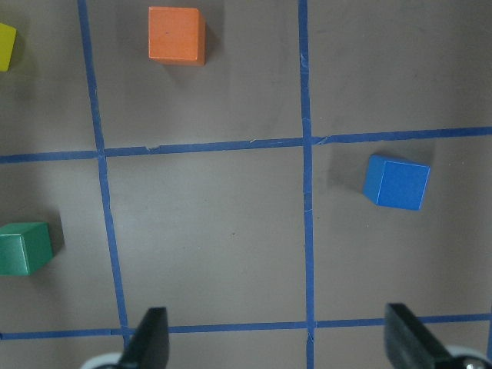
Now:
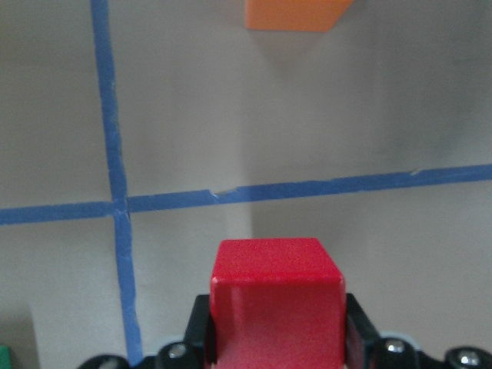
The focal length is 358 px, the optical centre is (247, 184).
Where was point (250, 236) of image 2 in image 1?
[166, 171]
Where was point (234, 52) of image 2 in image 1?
[155, 76]
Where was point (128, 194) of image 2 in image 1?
[104, 147]
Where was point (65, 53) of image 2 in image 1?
[72, 75]
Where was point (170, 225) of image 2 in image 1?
[125, 164]
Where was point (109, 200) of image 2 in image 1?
[95, 150]
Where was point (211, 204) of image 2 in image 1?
[146, 154]
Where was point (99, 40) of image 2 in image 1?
[88, 69]
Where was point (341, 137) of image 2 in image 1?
[212, 121]
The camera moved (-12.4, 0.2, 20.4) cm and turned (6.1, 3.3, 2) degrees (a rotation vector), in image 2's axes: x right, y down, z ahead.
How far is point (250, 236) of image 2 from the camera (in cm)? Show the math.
Same point in image 1: (166, 171)
Lens distortion: small
With the camera's turn undone = (166, 171) rotated by (-6.1, -3.3, -2) degrees = (144, 213)
Disparity in x = 144 − 250 = -106 px
Pixels from centre = 144 − 247 = -103 px
Depth = (focal length × move right − pixels from centre × move ahead) ÷ disparity = (358 × (-12.4) − (-103) × 20.4) ÷ (-106) = (-4439.2 − (-2101.2)) ÷ (-106) = -2338 ÷ (-106) = 22.1 cm
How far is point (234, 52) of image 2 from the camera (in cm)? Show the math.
Same point in image 1: (155, 76)
Lens distortion: small
With the camera's turn undone = (155, 76) rotated by (-6.1, -3.3, -2) degrees = (132, 119)
Disparity in x = 132 − 234 = -102 px
Pixels from centre = 132 − 247 = -115 px
Depth = (focal length × move right − pixels from centre × move ahead) ÷ disparity = (358 × (-12.4) − (-115) × 20.4) ÷ (-102) = (-4439.2 − (-2346)) ÷ (-102) = -2093.2 ÷ (-102) = 20.5 cm
